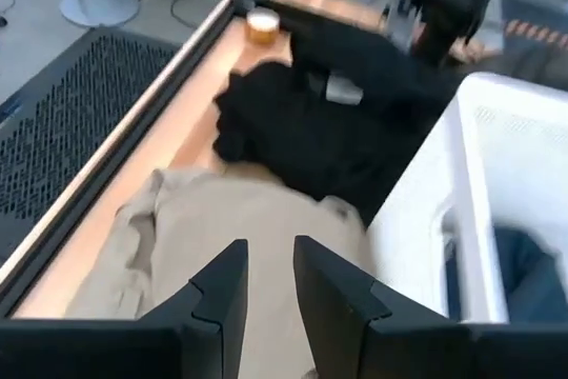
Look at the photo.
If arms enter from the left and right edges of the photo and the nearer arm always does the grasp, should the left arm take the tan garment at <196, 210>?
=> yes
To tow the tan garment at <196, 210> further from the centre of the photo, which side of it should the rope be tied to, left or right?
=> left
